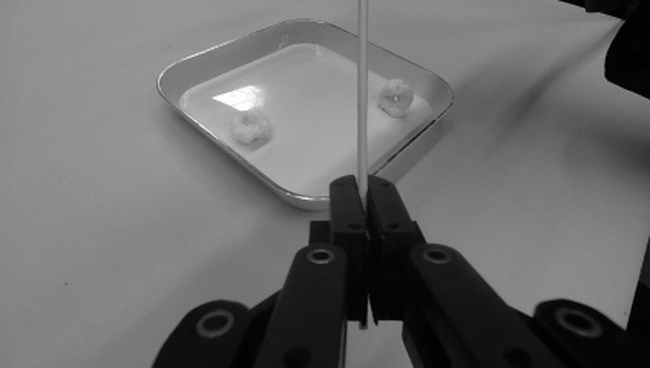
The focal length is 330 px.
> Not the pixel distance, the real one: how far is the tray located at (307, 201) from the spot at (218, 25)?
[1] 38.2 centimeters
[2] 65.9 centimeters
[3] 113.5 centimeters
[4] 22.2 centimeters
4
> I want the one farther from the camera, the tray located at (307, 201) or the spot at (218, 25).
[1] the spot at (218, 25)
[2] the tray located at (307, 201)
1
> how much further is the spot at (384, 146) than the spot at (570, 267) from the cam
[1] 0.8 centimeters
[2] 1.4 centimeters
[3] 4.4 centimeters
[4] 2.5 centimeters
3
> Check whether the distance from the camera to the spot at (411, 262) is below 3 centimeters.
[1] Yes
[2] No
2
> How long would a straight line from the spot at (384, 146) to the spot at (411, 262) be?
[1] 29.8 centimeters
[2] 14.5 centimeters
2
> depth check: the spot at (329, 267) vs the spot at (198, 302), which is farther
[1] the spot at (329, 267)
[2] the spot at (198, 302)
2
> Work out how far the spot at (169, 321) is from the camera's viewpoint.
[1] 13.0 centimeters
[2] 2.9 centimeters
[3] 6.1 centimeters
1
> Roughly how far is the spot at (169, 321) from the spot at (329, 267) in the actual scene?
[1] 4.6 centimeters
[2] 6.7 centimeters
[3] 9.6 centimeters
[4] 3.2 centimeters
3
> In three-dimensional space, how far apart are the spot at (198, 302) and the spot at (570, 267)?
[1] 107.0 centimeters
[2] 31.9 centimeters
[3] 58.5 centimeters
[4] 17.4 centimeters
4
